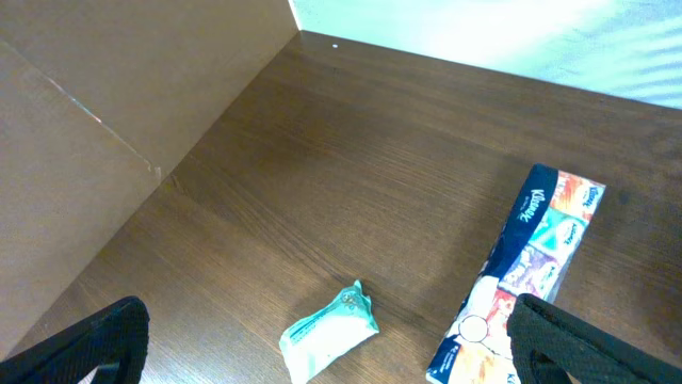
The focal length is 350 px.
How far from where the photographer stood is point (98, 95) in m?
0.463

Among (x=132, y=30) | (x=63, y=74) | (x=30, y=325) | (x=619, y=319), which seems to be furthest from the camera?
(x=30, y=325)

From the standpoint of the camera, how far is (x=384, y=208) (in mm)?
477

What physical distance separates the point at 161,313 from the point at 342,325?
0.275 m

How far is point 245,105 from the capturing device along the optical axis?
656 millimetres

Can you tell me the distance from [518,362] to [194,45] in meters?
0.612

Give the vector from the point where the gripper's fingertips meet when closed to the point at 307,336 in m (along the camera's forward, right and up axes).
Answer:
(0.272, -0.035, -0.119)

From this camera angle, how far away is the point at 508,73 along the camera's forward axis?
21.53 inches

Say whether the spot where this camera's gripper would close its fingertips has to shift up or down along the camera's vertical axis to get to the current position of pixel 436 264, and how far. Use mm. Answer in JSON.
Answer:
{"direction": "down", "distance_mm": 53}

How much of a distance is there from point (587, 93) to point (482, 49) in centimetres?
16.4

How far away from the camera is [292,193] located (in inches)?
20.72

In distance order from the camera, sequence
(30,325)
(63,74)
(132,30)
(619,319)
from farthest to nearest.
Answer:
1. (30,325)
2. (132,30)
3. (63,74)
4. (619,319)

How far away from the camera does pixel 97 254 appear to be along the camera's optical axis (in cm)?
55.2

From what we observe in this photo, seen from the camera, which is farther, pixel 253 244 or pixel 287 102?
pixel 287 102

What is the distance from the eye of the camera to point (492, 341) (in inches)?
12.30

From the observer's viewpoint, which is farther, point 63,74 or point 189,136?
point 189,136

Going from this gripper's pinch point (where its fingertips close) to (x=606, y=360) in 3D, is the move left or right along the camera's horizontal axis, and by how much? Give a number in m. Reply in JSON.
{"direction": "right", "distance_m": 0.048}

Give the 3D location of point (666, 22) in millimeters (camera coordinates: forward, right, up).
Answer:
(388, 366, 191)

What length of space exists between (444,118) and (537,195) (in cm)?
20.2

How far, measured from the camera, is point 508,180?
45.4 centimetres

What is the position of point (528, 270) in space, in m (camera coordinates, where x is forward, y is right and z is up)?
(0.336, 0.182, -0.076)

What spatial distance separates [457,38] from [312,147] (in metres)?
0.290

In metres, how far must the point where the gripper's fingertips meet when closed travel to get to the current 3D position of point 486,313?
0.281

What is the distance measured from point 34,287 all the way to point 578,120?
2.633ft

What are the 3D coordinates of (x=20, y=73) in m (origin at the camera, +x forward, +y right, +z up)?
(0.390, -0.365, 0.136)

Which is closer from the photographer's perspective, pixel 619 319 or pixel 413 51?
pixel 619 319

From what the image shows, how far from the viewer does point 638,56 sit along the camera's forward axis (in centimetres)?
42.8
